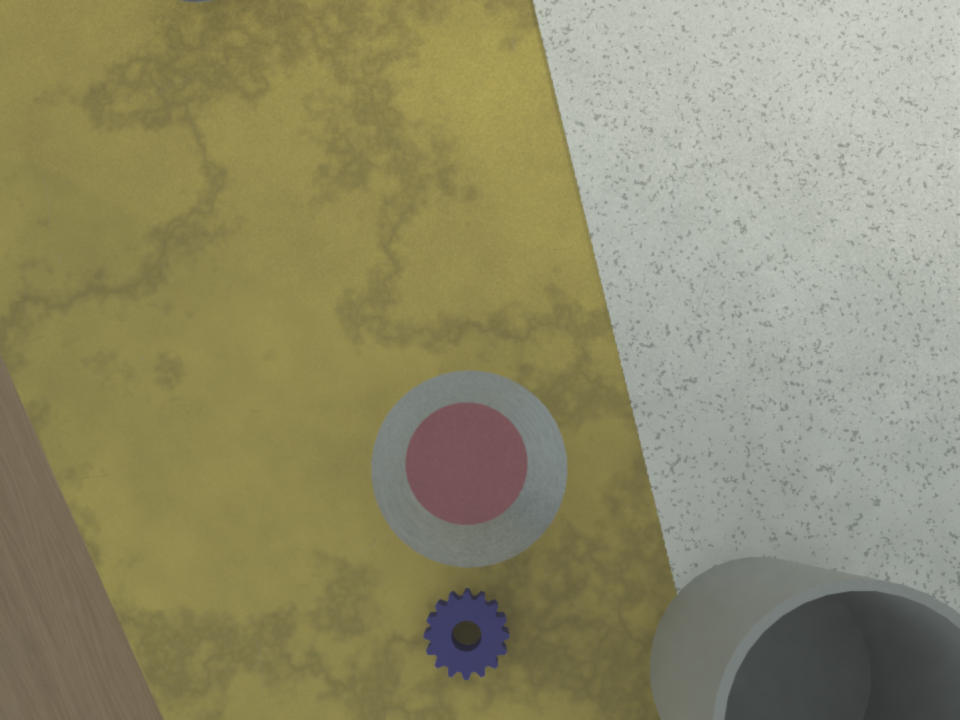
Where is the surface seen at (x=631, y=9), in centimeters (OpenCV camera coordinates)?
(5.9, -13.6, 42.6)

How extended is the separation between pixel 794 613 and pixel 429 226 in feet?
0.64

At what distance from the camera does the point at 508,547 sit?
0.989ft

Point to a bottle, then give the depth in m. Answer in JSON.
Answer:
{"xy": [469, 468], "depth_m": 0.268}

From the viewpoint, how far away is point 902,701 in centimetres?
36.1

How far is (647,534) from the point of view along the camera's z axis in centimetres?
40.3

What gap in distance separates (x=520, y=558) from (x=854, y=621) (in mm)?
122

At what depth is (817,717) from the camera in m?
0.39

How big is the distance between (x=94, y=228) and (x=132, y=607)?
143 mm

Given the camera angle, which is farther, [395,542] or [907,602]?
[395,542]

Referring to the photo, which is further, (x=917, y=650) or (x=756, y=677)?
(x=756, y=677)

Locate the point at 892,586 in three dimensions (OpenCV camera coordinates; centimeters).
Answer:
(10.9, 6.0, 29.0)

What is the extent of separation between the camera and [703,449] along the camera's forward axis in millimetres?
405

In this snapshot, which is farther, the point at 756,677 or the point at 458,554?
the point at 756,677

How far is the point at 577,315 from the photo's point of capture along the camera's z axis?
413mm

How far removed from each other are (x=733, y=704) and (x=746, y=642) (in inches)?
4.47

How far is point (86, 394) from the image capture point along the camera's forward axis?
410 millimetres

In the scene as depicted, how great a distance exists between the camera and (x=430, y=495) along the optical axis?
268 millimetres
